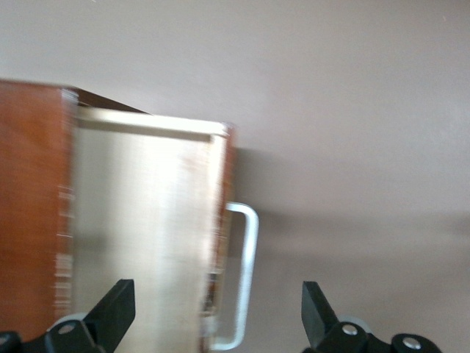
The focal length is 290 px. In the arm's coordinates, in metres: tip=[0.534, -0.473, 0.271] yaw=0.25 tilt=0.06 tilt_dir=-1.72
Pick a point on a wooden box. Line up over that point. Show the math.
Wooden box: at (34, 220)
Going straight down, the gripper lands at: (234, 194)
Gap right in the picture ≈ -0.163 m
Gap up in the picture ≈ 0.020 m, ignoring height (the point only appears below the landing spot because of the viewpoint)
Picture right, in the arm's axes = (cos(yaw), sin(yaw)) = (cos(0.25), sin(0.25)) = (0.969, 0.247)
Picture up, in the arm's axes = (-sin(yaw), cos(yaw)) = (-0.247, 0.969)
Move = gap right × picture right + gap up × picture up = -0.163 × (0.969, 0.247) + 0.020 × (-0.247, 0.969) = (-0.163, -0.021) m
Target = tip + move = (0.534, -0.473) + (-0.163, -0.021) = (0.371, -0.494) m
Length of the move = √((-0.163)² + (-0.021)²) = 0.164 m
Lined up before moving (within 0.02 m)? 0.164 ≥ 0.02, so no
